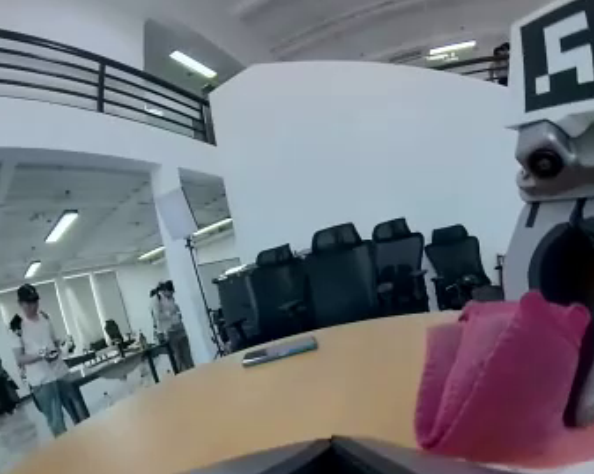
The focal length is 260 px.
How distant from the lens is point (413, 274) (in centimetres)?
189.8

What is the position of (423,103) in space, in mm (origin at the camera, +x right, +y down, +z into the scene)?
(1293, -1496, 2654)

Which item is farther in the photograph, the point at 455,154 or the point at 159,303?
the point at 159,303

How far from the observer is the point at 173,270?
2788 millimetres

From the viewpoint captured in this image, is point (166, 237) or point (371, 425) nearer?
point (371, 425)

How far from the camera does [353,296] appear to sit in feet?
5.914

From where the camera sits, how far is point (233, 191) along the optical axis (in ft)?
11.594

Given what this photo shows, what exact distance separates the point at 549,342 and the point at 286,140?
3392 millimetres

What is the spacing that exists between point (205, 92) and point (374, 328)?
4.663 m

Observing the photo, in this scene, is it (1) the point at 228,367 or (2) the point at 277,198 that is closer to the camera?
(1) the point at 228,367

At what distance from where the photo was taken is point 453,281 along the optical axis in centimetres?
206.5

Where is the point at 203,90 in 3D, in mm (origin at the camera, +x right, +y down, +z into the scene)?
(-1476, -2344, 4132)

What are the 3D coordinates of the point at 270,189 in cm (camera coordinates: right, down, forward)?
(-31.9, -57.6, 330.6)

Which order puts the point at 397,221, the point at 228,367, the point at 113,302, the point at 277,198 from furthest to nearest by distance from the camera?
the point at 113,302, the point at 277,198, the point at 397,221, the point at 228,367

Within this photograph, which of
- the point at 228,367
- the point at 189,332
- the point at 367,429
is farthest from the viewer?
the point at 189,332

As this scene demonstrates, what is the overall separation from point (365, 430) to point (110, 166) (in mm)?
3178

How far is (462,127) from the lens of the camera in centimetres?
249.5

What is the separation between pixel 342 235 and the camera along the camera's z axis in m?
1.889

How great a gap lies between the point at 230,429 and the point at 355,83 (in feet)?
11.190

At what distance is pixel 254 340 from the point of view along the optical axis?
2.013 m

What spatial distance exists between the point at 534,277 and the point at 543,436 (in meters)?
0.087

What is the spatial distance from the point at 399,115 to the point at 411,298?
77.94 inches

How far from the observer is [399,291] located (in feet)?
6.735
